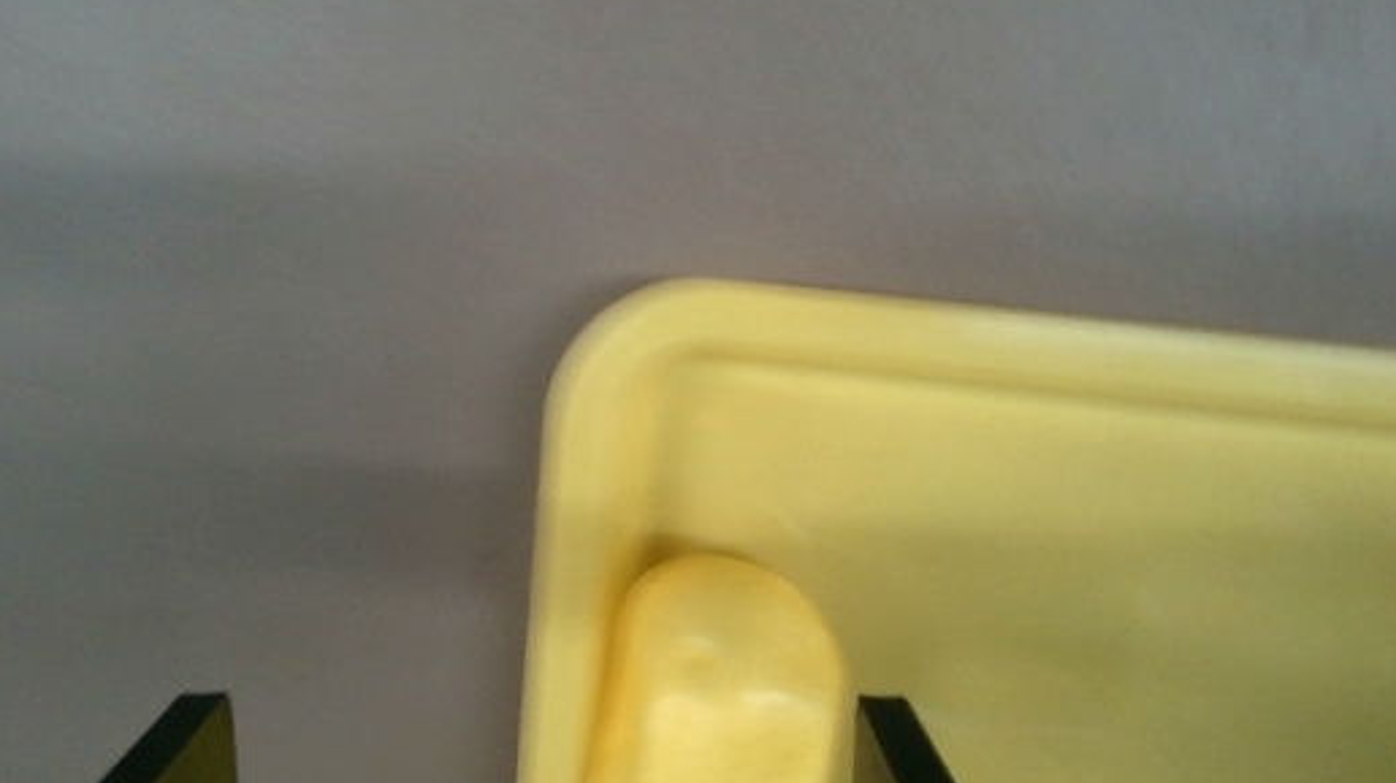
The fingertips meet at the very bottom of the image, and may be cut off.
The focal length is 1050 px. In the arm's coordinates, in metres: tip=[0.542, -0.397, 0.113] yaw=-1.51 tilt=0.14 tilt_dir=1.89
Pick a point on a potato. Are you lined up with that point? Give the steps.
Potato: at (716, 735)
Going straight down, the gripper lands at: (633, 545)
Offset right in the picture ~ 0.024 m
Offset up in the picture ~ -0.036 m
Picture right, in the arm's axes = (cos(yaw), sin(yaw)) = (cos(-1.51), sin(-1.51)) = (0.061, -0.998)
Picture up, in the arm's axes = (-sin(yaw), cos(yaw)) = (0.998, 0.061)
Move = offset right * picture right + offset up * picture up = 0.024 * (0.061, -0.998) + (-0.036) * (0.998, 0.061) = (-0.034, -0.026) m
Target = tip + move = (0.542, -0.397) + (-0.034, -0.026) = (0.508, -0.423) m
Distance to move = sqrt((-0.034)**2 + (-0.026)**2) = 0.043 m
Lined up (within 0.02 m)? 0.043 >= 0.02, so no
